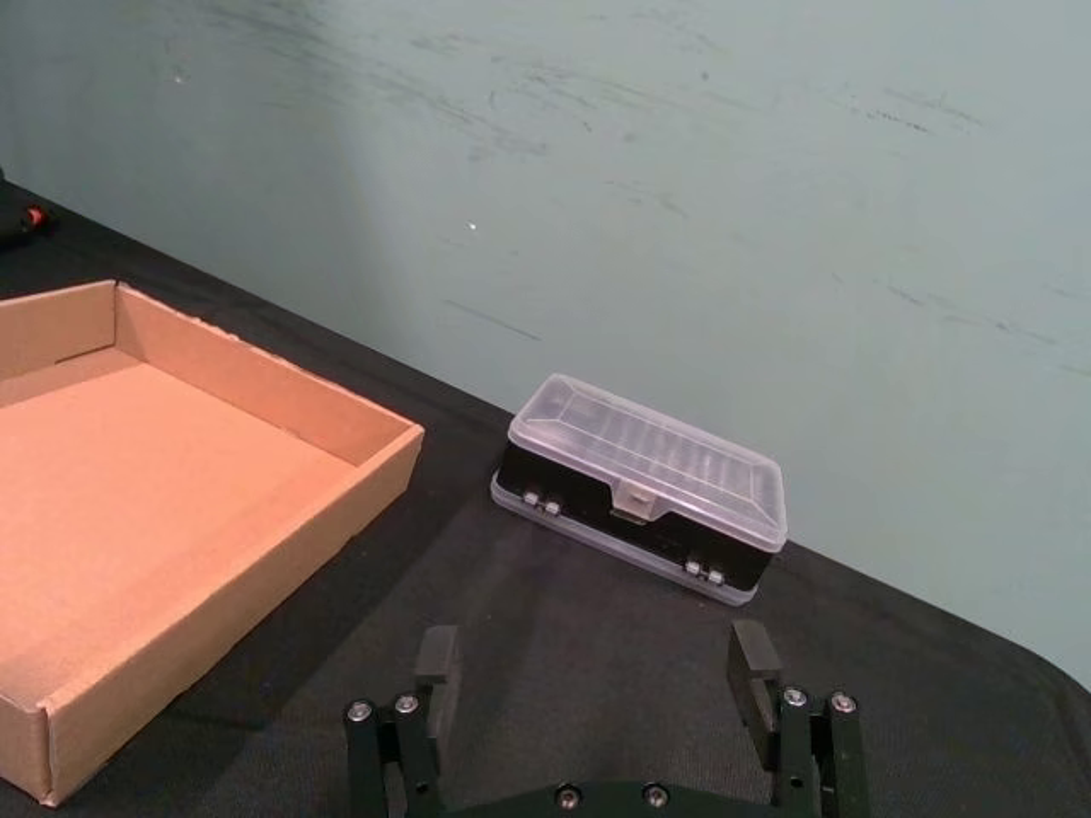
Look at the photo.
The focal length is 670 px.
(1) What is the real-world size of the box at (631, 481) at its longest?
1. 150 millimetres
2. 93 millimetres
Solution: 1. 150 millimetres
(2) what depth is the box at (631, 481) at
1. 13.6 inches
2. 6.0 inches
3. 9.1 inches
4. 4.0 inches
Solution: 1. 13.6 inches
